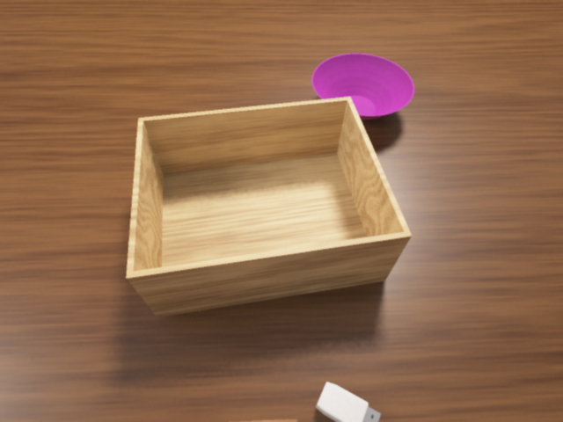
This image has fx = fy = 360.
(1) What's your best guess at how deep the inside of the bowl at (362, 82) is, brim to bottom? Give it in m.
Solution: 0.03 meters
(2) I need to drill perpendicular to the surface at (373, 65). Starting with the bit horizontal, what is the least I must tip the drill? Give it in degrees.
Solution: 41 degrees
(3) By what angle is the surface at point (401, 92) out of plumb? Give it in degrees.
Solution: 43 degrees
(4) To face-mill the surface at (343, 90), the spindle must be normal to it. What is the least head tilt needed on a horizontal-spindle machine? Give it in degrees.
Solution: 48 degrees
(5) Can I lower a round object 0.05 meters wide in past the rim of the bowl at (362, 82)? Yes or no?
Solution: yes
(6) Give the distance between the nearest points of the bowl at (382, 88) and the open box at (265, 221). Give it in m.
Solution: 0.02 meters
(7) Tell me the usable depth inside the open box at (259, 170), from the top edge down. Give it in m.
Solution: 0.06 meters
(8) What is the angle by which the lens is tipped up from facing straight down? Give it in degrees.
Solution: 35 degrees
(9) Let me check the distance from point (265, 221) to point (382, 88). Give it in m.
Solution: 0.21 meters
